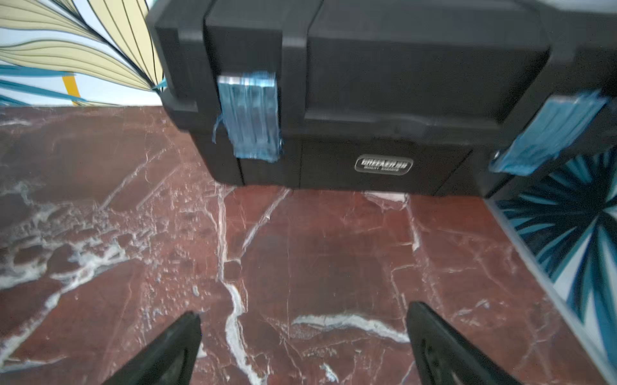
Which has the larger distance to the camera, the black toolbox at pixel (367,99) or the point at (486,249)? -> The point at (486,249).
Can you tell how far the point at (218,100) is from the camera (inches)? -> Approx. 6.8 inches.
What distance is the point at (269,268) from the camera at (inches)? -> Approx. 8.6 inches.
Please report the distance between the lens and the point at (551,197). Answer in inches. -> Approx. 10.5 inches.
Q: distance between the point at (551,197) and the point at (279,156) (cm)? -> Approx. 33.6 centimeters.
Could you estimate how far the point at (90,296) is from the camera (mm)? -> Approx. 197 millimeters.
